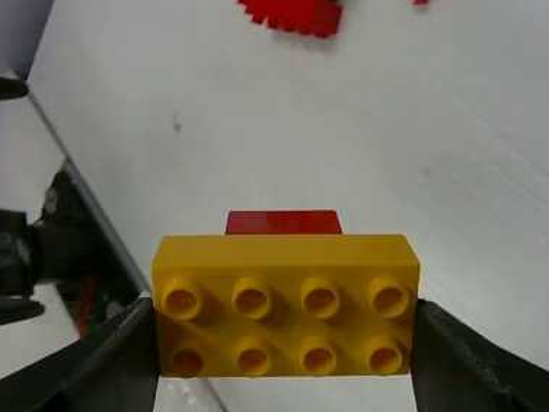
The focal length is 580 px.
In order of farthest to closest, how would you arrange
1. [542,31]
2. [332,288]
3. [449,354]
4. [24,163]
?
[24,163], [542,31], [332,288], [449,354]

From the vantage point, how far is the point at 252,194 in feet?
1.483

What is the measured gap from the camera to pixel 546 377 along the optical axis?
8.9 centimetres

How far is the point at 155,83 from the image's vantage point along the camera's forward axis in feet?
1.776

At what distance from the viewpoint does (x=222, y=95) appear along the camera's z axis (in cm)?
47.7

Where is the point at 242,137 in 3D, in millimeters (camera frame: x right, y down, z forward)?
(-25, -54, 460)

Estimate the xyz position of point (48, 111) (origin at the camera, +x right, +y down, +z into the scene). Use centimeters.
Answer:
(-26.6, -11.1, 68.5)

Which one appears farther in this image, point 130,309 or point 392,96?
point 392,96

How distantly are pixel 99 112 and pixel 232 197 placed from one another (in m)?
0.221

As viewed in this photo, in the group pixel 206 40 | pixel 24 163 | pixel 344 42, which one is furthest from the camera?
pixel 24 163

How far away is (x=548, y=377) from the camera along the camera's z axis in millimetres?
89

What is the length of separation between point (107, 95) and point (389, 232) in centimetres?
36.1

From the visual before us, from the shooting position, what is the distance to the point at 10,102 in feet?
2.447

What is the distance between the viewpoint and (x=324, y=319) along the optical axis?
0.444 ft

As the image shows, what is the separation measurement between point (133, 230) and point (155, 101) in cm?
12.6

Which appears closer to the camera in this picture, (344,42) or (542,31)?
(542,31)

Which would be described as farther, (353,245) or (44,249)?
(44,249)

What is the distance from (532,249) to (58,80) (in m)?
0.556

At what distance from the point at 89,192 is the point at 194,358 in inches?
20.29

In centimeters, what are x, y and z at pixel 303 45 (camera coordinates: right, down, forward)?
(2.1, -11.5, 41.8)

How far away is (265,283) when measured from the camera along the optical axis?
5.22 inches

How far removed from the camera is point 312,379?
40.8 cm

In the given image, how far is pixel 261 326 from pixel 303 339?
0.011 metres
